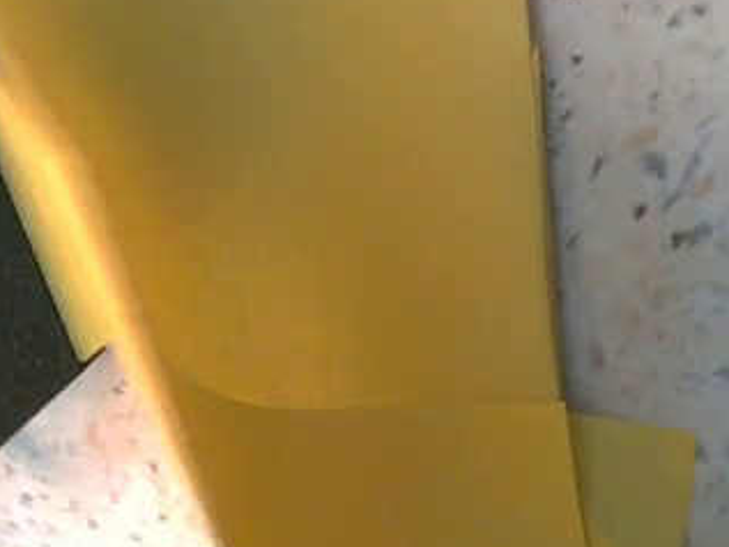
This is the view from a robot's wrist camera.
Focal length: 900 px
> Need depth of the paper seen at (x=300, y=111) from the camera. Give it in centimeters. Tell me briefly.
Approximately 11 centimeters.
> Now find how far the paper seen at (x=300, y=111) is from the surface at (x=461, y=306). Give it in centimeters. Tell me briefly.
Roughly 3 centimeters.
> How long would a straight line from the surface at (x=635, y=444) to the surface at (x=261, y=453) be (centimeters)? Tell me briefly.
~5 centimeters
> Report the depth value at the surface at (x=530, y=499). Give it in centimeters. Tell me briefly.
About 10 centimeters from the camera.
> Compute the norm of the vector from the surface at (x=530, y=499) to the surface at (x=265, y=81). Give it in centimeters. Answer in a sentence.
It's about 6 centimeters.
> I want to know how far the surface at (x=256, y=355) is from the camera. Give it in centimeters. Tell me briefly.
About 12 centimeters from the camera.
